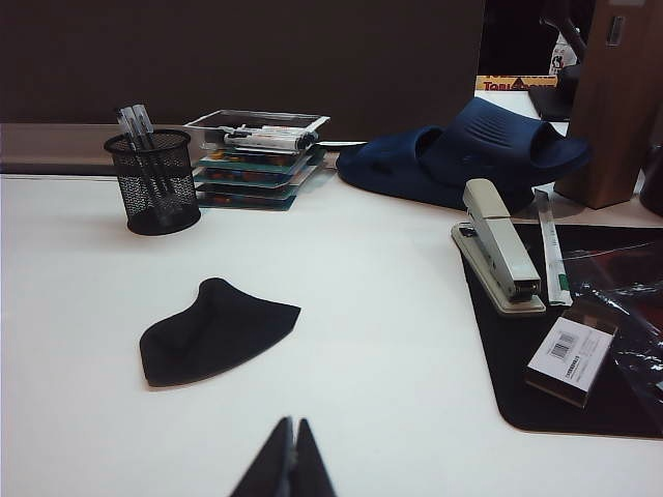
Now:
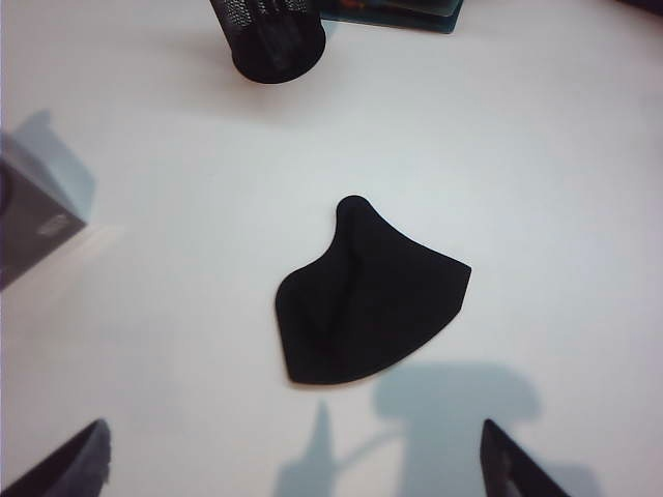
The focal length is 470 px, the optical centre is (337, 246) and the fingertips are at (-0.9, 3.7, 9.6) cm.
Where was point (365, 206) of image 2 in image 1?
[221, 282]
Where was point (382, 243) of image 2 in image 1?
[235, 299]
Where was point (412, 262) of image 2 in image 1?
[258, 308]
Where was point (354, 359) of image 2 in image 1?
[203, 363]
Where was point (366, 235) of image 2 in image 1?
[222, 296]
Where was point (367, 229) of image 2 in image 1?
[223, 293]
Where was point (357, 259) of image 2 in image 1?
[214, 308]
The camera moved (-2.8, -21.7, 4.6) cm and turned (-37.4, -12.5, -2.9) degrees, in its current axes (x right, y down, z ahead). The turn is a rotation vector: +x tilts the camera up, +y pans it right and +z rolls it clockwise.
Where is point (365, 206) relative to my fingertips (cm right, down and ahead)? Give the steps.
In image 1: (221, 282)
Lens distortion: small
With the camera's turn undone = (221, 282) rotated by (37.4, 12.5, 2.9) degrees = (325, -61)
Disparity in y = -61 - 206 = -267 px
Pixels from centre = -61 - 246 = -307 px
Depth = (focal length * move down - pixels from centre * move ahead) / disparity = (470 * (-21.7) - (-307) * 4.6) / (-267) = (-10199 - (-1412.2)) / (-267) = -8786.8 / (-267) = 32.9 cm
Right of the camera = (x - centre x) * depth / focal length = (365 - 337) * 32.9 / 470 = 2.0 cm
Down from the camera = (y - centre y) * depth / focal length = (206 - 246) * 32.9 / 470 = -2.8 cm
Offset = (right, down, depth) - fingertips = (2.0, -2.8, 32.9) - (-0.9, 3.7, 9.6) = (2.9, -6.5, 23.3) cm
Is that point where the fingertips would close? no
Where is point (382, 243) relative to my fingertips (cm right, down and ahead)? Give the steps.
In image 1: (235, 299)
Lens distortion: small
With the camera's turn undone = (235, 299) rotated by (37.4, 12.5, 2.9) degrees = (341, -38)
Disparity in y = -38 - 243 = -281 px
Pixels from centre = -38 - 246 = -284 px
Depth = (focal length * move down - pixels from centre * move ahead) / disparity = (470 * (-21.7) - (-284) * 4.6) / (-281) = (-10199 - (-1306.4)) / (-281) = -8892.6 / (-281) = 31.6 cm
Right of the camera = (x - centre x) * depth / focal length = (382 - 337) * 31.6 / 470 = 3.0 cm
Down from the camera = (y - centre y) * depth / focal length = (243 - 246) * 31.6 / 470 = -0.2 cm
Offset = (right, down, depth) - fingertips = (3.0, -0.2, 31.6) - (-0.9, 3.7, 9.6) = (3.9, -3.9, 22.0) cm
Is that point where the fingertips would close? no
